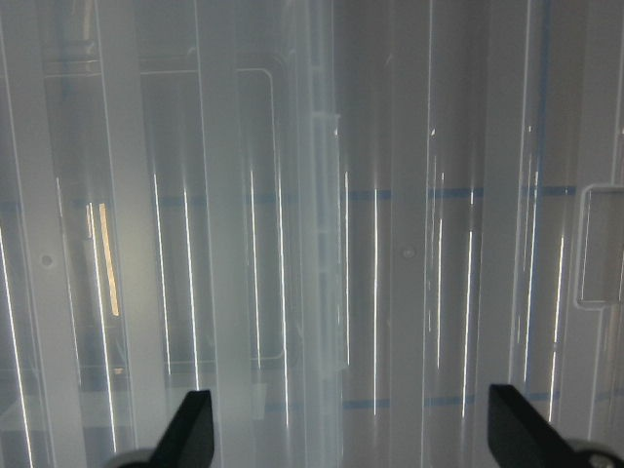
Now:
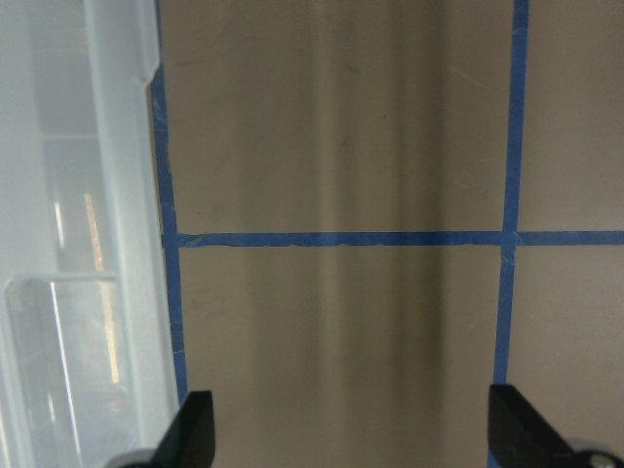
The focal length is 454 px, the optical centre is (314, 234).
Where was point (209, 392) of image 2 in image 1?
on the gripper
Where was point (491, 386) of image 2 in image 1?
on the gripper
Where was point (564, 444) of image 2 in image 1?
on the gripper
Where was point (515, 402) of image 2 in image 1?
on the gripper
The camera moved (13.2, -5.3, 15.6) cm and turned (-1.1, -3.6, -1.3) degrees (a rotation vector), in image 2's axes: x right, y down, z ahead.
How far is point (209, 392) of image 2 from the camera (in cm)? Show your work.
In image 1: it moves with the camera, so can't triangulate
Depth ≈ 14.2 cm
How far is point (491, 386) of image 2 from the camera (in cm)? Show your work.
In image 1: it moves with the camera, so can't triangulate
Depth ≈ 14.2 cm
